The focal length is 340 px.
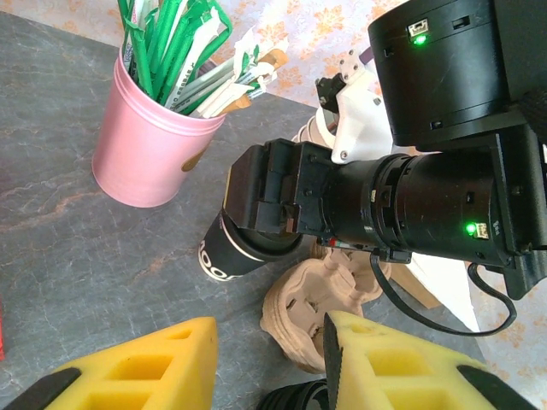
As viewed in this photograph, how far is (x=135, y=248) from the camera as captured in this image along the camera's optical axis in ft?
1.188

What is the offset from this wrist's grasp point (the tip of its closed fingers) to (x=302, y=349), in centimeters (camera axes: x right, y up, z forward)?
(3.2, -10.6, 23.3)

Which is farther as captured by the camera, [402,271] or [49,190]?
[402,271]

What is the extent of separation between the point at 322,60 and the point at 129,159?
0.438m

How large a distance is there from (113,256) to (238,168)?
0.611 ft

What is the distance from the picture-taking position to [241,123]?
1.834 ft

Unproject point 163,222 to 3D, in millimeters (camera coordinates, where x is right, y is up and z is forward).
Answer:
(-124, -20, 396)

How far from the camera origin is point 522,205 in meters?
0.141

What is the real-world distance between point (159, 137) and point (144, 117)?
0.87 inches

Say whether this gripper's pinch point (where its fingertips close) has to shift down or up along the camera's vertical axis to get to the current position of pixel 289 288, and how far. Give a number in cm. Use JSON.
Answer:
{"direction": "down", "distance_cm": 5.1}

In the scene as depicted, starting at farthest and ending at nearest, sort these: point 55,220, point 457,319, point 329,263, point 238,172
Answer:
point 457,319, point 329,263, point 55,220, point 238,172

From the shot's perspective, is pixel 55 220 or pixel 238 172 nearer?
pixel 238 172

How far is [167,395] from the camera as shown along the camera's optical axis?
5.5 centimetres

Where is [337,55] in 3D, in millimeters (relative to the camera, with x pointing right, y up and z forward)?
(125, 278, 618)

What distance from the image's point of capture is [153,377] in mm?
73

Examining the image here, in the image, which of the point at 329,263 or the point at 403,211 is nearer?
the point at 403,211

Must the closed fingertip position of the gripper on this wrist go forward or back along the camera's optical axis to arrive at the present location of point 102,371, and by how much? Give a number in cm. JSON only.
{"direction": "back", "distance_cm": 3.1}

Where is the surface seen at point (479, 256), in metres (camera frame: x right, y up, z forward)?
(0.094, -0.023, 0.150)

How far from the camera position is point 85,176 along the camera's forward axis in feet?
1.224

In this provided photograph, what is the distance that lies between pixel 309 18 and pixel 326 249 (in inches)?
15.11

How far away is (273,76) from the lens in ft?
0.965

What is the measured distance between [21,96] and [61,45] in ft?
0.356

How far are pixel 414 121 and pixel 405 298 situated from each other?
1.572 ft

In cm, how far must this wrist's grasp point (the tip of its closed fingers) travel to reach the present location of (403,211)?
10.9

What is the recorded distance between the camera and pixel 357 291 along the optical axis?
41.0 cm

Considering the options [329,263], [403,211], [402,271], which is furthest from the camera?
[402,271]

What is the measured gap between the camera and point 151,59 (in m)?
0.273
